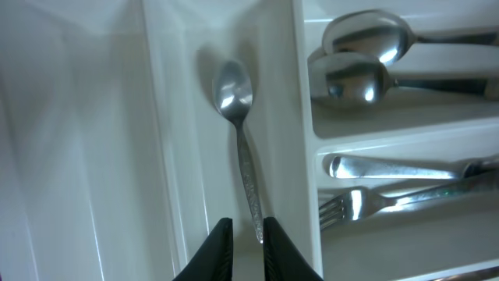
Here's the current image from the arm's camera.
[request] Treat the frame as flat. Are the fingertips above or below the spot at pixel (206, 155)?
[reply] below
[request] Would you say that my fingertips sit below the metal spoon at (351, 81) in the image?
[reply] yes
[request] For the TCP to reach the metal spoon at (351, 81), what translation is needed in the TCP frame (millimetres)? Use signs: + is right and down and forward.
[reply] (75, -30, 115)
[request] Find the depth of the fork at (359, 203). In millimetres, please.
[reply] 207
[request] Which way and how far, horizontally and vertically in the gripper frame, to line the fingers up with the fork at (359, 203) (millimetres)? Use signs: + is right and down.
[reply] (90, 64)
